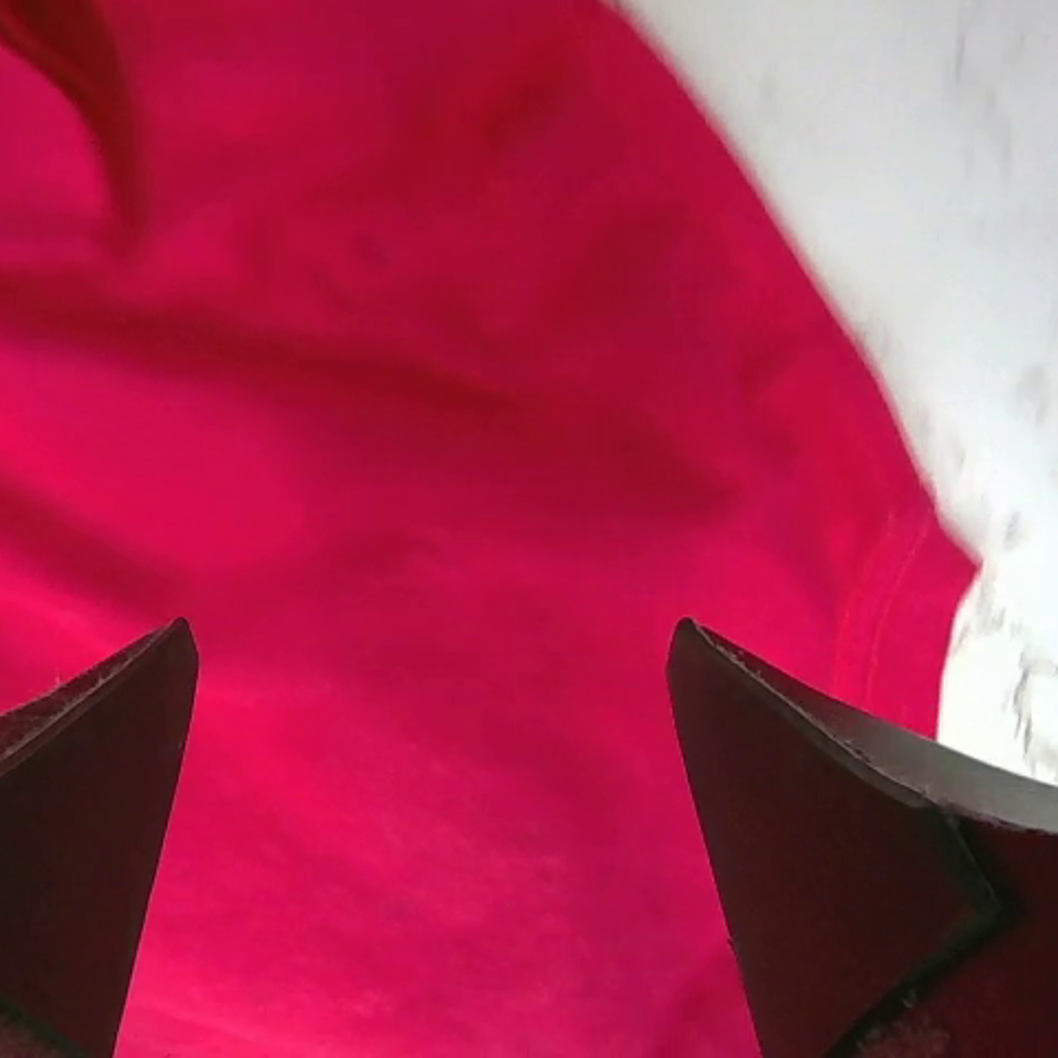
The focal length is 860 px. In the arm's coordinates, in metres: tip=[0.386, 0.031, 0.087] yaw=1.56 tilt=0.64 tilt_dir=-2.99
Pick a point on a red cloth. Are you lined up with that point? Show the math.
Red cloth: at (404, 554)
Spot straight below the gripper: (464, 555)
Gap right in the picture ≈ -0.015 m
Gap up in the picture ≈ 0.000 m
Picture right, in the arm's axes = (cos(yaw), sin(yaw)) = (cos(1.56), sin(1.56)) = (0.011, 1.000)
Picture up, in the arm's axes = (-sin(yaw), cos(yaw)) = (-1.000, 0.011)
Move = gap right × picture right + gap up × picture up = -0.015 × (0.011, 1.000) + 0.000 × (-1.000, 0.011) = (0.000, -0.015) m
Goal = tip + move = (0.386, 0.031) + (0.000, -0.015) = (0.386, 0.016) m
Length of the move = √(0.000² + (-0.015)²) = 0.015 m
Lined up (within 0.02 m)? 0.015 < 0.02, so yes
